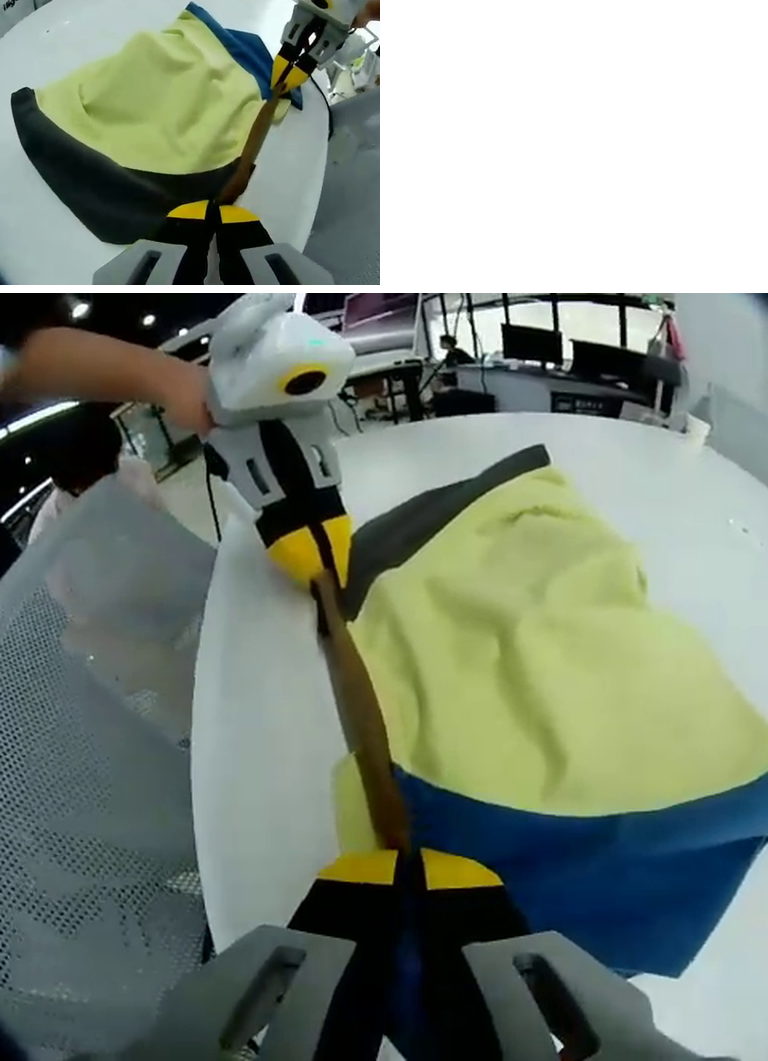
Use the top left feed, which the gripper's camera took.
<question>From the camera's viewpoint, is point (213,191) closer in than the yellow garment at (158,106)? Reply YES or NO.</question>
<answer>YES</answer>
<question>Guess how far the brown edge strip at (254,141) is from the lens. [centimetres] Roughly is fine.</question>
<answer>It's roughly 15 centimetres from the lens.</answer>
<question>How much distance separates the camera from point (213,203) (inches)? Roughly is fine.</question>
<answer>4 inches.</answer>
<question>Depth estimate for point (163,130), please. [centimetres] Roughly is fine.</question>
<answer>The depth is 14 centimetres.</answer>
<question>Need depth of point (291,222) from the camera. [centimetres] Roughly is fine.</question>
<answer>I'd say 12 centimetres.</answer>
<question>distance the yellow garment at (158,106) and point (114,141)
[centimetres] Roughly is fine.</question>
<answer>About 5 centimetres.</answer>
